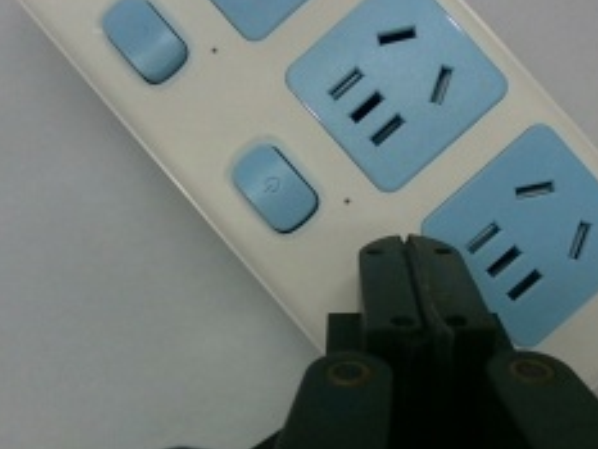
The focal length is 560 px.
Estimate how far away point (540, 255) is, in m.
0.113
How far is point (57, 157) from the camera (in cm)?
14.8
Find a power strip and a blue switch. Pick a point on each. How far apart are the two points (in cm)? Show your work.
Power strip: pixel (319, 93), depth ≈ 11.5 cm
Blue switch: pixel (142, 34), depth ≈ 11.6 cm
Difference in the image plane ≈ 3.9 cm
Depth difference = 11.6 - 11.5 = 0.1 cm
Distance = √(difference in the image plane² + depth difference²) = √(3.9² + 0.1²) = 3.9 cm
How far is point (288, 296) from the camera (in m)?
0.116
